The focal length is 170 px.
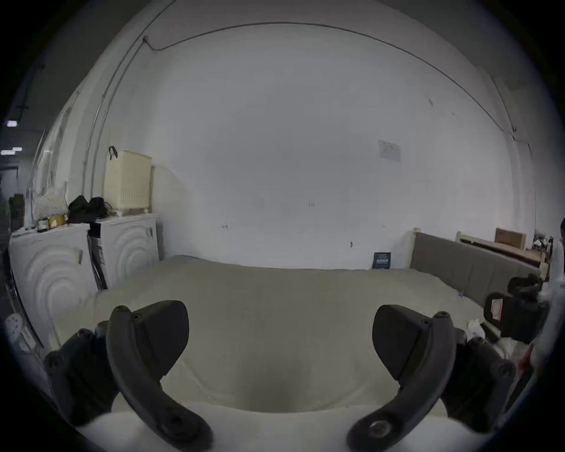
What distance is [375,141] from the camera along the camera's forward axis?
1.11 m

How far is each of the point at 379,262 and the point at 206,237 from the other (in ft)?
4.66

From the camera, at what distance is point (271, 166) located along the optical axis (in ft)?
3.78

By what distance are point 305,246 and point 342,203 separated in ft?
1.38

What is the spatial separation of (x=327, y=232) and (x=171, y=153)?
1456mm

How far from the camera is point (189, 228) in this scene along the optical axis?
1.22 metres

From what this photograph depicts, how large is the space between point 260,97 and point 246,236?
1.12 meters

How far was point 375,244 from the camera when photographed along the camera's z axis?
47.87 inches

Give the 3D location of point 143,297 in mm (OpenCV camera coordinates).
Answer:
(-641, 327, 543)

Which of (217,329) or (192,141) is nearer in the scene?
(217,329)

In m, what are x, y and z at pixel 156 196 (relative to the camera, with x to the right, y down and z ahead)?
(-1.122, -0.266, 1.188)

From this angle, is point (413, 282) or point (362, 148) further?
point (362, 148)

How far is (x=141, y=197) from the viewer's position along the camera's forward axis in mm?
1038

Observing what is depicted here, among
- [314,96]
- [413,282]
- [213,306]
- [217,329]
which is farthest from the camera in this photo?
[314,96]

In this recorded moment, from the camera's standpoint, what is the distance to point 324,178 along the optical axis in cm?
115.9

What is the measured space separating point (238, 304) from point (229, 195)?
799 millimetres

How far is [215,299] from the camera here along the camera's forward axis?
0.68m

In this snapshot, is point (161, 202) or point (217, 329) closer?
point (217, 329)

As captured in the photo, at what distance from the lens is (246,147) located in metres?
1.13

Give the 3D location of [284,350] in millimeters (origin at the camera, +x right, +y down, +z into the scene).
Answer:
(5, 383, 424)

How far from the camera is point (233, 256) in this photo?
4.053 feet

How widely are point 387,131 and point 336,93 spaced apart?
1.762ft

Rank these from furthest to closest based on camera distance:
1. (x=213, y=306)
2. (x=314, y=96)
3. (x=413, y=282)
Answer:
(x=314, y=96) > (x=413, y=282) > (x=213, y=306)
